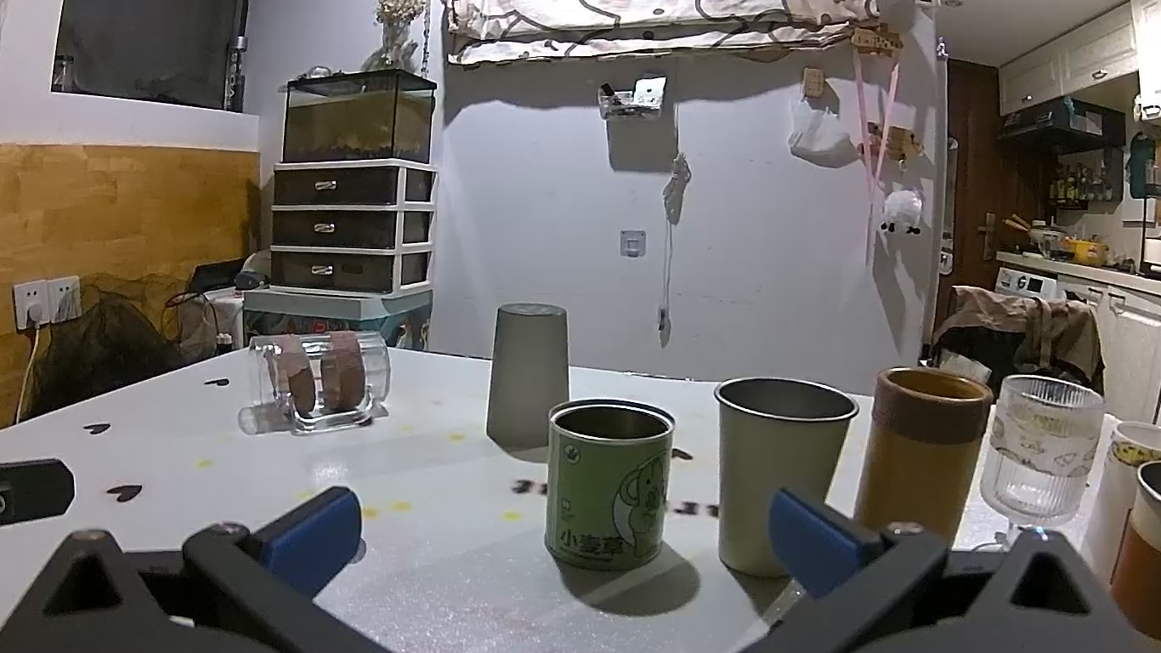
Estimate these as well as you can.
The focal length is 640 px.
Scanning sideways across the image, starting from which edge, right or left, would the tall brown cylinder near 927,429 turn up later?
Left
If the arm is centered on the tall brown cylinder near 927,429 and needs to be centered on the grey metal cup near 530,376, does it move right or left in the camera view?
Left
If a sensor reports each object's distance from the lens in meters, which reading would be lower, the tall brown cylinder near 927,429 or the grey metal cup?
The tall brown cylinder
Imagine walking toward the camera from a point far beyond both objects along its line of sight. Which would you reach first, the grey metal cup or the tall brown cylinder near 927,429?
The grey metal cup
